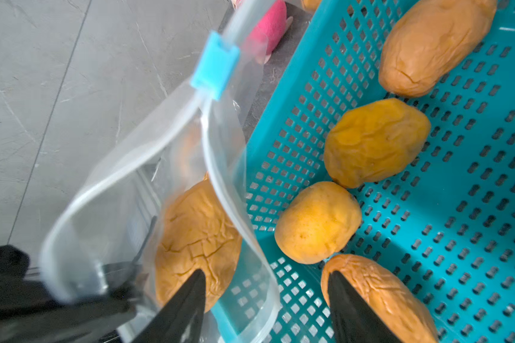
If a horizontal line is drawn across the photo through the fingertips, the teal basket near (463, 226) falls above it.
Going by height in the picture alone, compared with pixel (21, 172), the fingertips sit lower.
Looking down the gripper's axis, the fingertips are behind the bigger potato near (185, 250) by 1 cm.
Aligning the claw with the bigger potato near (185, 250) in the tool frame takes 4 cm left and 1 cm up.
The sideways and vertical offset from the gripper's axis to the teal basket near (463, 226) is 16 cm right and 3 cm down.
